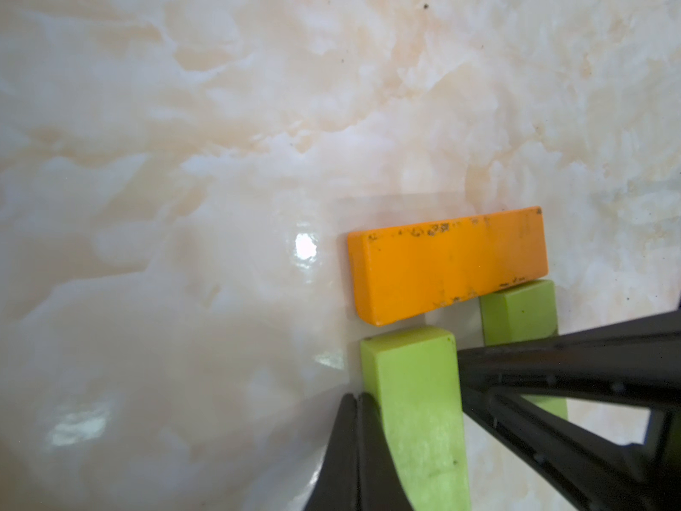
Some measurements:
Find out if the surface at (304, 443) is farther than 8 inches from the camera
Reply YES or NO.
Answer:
NO
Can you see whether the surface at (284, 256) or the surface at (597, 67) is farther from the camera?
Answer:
surface at (597, 67)
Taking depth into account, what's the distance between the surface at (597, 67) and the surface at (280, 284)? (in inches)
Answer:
8.5
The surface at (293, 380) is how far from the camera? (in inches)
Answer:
3.6
